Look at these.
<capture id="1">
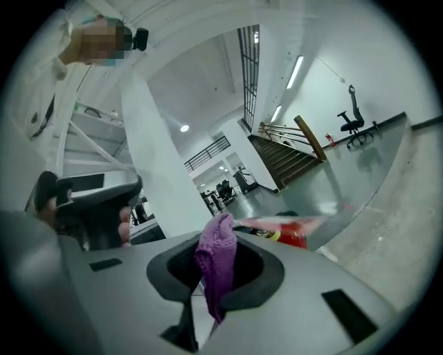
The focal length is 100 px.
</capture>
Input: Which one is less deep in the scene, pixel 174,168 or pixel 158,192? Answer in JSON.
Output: {"value": "pixel 158,192"}
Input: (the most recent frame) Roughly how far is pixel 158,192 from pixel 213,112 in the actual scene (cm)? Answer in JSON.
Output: {"value_cm": 709}
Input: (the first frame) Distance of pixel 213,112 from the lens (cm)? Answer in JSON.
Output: {"value_cm": 602}
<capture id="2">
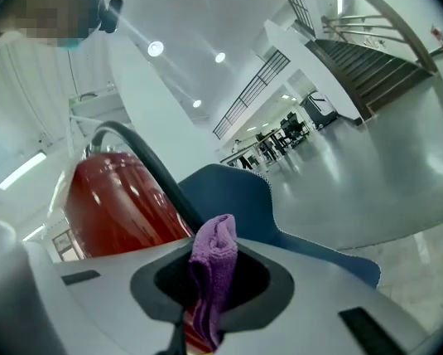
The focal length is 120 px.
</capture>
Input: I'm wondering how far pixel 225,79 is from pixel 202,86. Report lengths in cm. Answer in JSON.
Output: {"value_cm": 131}
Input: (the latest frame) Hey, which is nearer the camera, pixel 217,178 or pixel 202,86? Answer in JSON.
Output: {"value": "pixel 217,178"}
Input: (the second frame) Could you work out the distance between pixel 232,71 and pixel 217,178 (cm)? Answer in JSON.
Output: {"value_cm": 723}
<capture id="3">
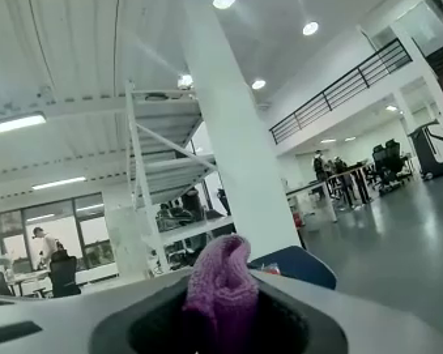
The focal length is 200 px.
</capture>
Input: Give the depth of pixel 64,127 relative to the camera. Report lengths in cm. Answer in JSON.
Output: {"value_cm": 252}
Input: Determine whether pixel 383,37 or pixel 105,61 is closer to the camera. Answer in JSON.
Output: {"value": "pixel 105,61"}
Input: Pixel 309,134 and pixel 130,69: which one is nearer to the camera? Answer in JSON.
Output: {"value": "pixel 130,69"}
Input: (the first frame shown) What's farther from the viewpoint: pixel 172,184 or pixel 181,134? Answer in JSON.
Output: {"value": "pixel 181,134"}
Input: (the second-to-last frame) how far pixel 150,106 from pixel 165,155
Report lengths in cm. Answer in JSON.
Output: {"value_cm": 31}
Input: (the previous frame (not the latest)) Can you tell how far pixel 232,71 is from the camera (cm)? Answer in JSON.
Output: {"value_cm": 526}
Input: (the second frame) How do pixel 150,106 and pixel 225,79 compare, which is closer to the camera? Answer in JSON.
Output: {"value": "pixel 150,106"}
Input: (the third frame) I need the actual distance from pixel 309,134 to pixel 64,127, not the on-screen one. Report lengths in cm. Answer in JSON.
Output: {"value_cm": 676}
